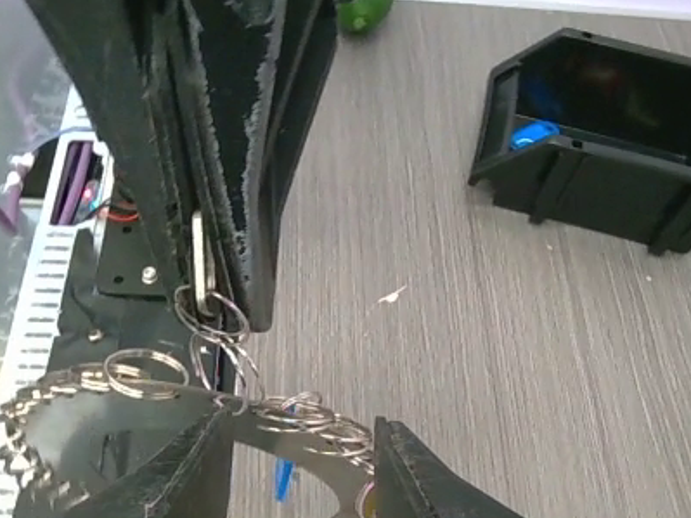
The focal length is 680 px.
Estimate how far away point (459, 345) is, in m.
0.44
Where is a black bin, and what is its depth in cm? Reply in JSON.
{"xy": [577, 120], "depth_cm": 53.1}
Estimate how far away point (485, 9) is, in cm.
60.6
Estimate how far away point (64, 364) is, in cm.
40.9
